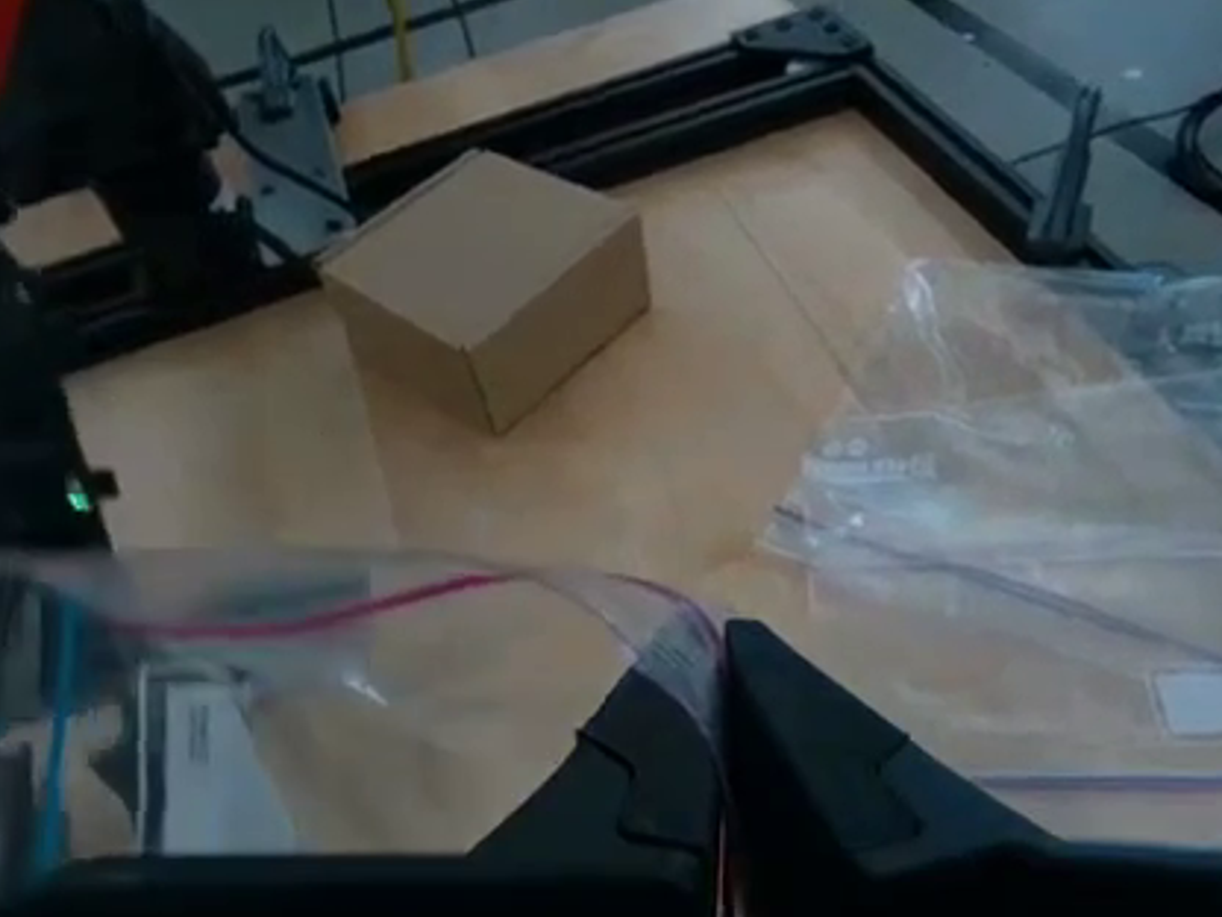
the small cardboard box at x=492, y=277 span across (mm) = 124
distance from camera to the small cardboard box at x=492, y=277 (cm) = 40
